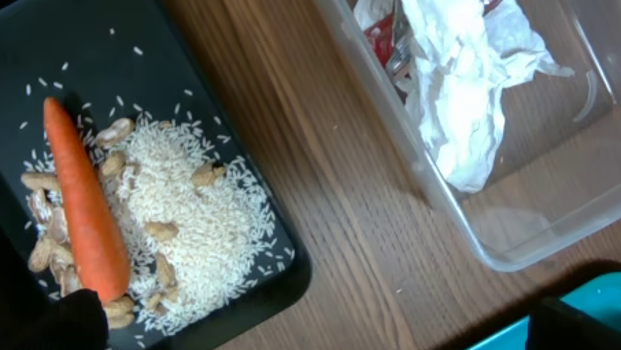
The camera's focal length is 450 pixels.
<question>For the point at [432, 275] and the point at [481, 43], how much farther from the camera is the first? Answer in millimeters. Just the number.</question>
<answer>75</answer>
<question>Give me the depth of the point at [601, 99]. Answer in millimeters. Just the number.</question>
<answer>322</answer>
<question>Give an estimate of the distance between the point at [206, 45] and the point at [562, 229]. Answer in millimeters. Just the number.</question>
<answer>245</answer>
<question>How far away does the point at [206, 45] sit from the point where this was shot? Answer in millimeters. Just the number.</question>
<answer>303</answer>
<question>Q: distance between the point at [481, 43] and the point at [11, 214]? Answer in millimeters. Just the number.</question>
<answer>322</answer>
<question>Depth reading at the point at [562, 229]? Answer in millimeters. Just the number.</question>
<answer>230</answer>
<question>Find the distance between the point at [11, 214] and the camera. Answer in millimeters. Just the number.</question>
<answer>303</answer>
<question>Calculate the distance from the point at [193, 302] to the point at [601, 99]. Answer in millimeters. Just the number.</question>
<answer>329</answer>
